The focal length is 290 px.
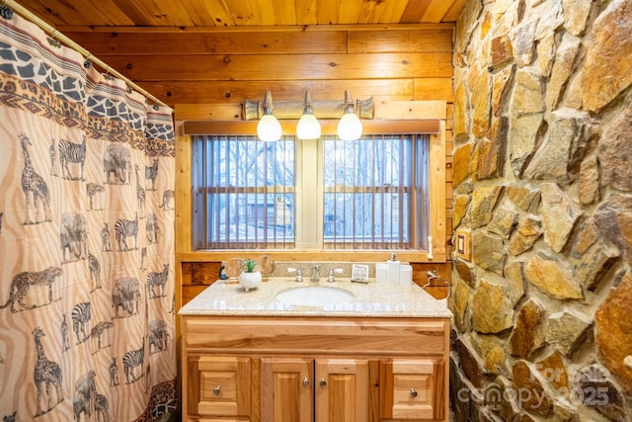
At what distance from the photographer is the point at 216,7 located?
1529 mm

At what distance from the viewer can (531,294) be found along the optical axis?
1014 mm

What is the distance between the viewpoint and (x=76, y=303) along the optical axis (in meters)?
1.08

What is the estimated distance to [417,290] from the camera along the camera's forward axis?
5.08 feet

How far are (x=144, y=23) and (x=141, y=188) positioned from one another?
1.03 meters

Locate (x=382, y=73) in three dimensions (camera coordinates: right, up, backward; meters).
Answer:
(0.39, 0.81, -1.69)

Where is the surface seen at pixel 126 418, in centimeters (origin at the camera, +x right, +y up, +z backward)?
(-89, -97, -134)

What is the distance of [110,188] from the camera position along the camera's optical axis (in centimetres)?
128

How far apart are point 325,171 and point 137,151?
1.00m

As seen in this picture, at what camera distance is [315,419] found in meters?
1.24

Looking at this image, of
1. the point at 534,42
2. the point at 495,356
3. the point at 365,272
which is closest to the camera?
the point at 534,42

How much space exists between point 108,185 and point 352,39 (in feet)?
4.98

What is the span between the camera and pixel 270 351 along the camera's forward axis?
126cm

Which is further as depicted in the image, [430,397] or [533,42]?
[430,397]

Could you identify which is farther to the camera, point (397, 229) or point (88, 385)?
point (397, 229)

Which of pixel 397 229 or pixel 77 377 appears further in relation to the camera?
pixel 397 229

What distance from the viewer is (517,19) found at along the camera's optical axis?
1086 millimetres

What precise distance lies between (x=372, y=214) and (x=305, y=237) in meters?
0.43

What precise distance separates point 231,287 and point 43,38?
1.26 meters

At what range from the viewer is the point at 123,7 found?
60.5 inches

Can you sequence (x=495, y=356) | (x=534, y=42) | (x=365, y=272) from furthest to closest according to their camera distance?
(x=365, y=272)
(x=495, y=356)
(x=534, y=42)

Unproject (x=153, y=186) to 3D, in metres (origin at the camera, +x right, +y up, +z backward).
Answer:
(-0.88, 0.13, -1.56)

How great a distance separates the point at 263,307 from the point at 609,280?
1171 millimetres
